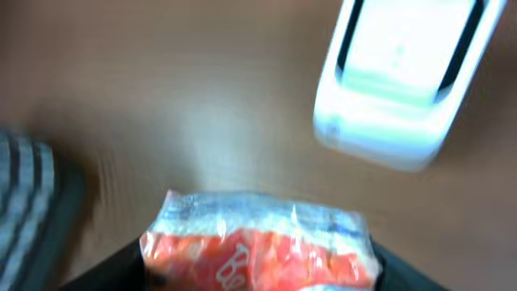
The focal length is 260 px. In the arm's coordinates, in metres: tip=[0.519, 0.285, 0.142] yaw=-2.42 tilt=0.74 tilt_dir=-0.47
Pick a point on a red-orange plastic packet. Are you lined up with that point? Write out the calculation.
Red-orange plastic packet: at (258, 242)
Where the gripper would land, going straight down: (255, 240)
Error right in the image: about 0.010 m
Error up in the image: about 0.003 m
Image right, in the arm's axes = (cos(yaw), sin(yaw)) = (cos(-2.42), sin(-2.42)) = (-0.751, -0.661)
Image up, in the arm's axes = (-sin(yaw), cos(yaw)) = (0.661, -0.751)
Move = error right * image right + error up * image up = 0.010 * (-0.751, -0.661) + 0.003 * (0.661, -0.751) = (-0.006, -0.009) m
New position = tip + move = (0.519, 0.285) + (-0.006, -0.009) = (0.513, 0.276) m
Distance to move = sqrt((-0.006)^2 + (-0.009)^2) = 0.011 m
Lined up (within 0.02 m)? 0.011 < 0.02, so yes
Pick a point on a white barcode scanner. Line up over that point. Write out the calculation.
White barcode scanner: at (404, 81)
Where the gripper would land, going straight down: (255, 240)
Error right in the image: about 0.073 m
Error up in the image: about 0.093 m
Image right, in the arm's axes = (cos(yaw), sin(yaw)) = (cos(-2.42), sin(-2.42)) = (-0.751, -0.661)
Image up, in the arm's axes = (-sin(yaw), cos(yaw)) = (0.661, -0.751)
Move = error right * image right + error up * image up = 0.073 * (-0.751, -0.661) + 0.093 * (0.661, -0.751) = (0.007, -0.118) m
New position = tip + move = (0.519, 0.285) + (0.007, -0.118) = (0.526, 0.167) m
Distance to move = sqrt(0.007^2 + (-0.118)^2) = 0.118 m
Lined up before the move (within 0.02 m)? 0.118 >= 0.02, so no
